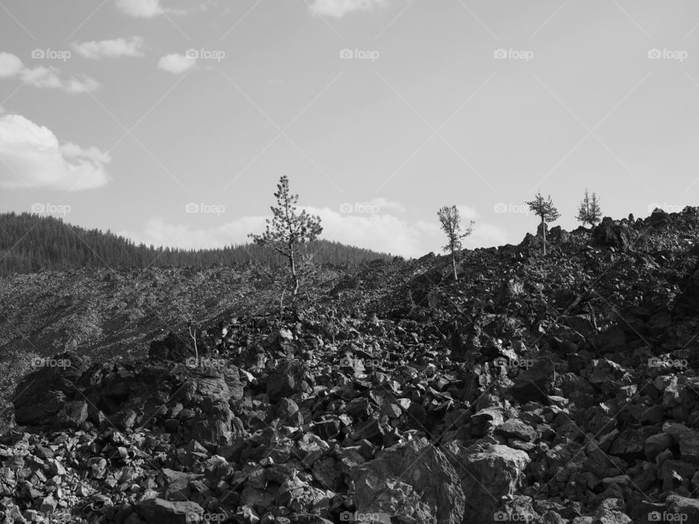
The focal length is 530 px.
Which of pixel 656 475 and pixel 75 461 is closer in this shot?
pixel 656 475

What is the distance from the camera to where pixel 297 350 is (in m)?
23.3

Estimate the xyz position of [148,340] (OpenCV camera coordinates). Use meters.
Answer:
(-18.14, 7.06, 47.53)

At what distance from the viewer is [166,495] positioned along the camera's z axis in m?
12.6

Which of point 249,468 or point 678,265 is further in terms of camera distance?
point 678,265

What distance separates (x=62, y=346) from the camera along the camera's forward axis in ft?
169

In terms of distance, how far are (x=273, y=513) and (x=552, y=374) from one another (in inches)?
396

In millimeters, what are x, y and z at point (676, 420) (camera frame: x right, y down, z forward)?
(8309, 4031, 13574)

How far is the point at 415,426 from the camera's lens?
15.8 meters

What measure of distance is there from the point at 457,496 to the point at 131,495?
7926 millimetres

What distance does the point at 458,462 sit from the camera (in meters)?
12.6

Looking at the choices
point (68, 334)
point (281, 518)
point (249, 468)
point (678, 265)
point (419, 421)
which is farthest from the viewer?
point (68, 334)

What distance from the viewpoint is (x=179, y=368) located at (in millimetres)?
19330

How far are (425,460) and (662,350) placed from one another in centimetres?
1180

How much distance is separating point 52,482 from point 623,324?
66.5 feet

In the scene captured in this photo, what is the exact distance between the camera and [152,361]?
21580 millimetres

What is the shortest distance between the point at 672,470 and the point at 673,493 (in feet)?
2.62

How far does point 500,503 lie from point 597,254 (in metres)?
28.3

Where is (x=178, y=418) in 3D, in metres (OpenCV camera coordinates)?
(-5.53, 5.07, 17.08)

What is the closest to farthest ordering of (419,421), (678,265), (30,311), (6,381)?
(419,421), (678,265), (6,381), (30,311)

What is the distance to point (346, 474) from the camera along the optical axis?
42.4 ft

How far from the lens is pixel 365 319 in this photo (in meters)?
29.4

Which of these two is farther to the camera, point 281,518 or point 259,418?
point 259,418
